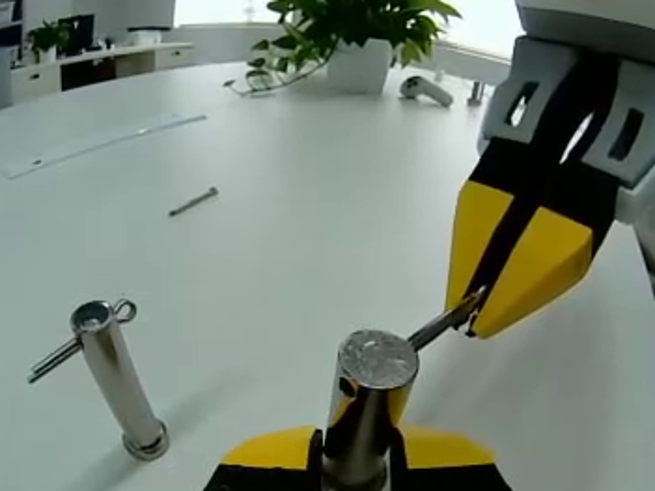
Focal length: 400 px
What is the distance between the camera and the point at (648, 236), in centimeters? 108.5
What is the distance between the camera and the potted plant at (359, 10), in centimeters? 69.8
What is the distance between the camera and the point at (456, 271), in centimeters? 12.5
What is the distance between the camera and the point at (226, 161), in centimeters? 37.7
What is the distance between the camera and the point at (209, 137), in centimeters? 44.6
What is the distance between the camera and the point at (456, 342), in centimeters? 18.9
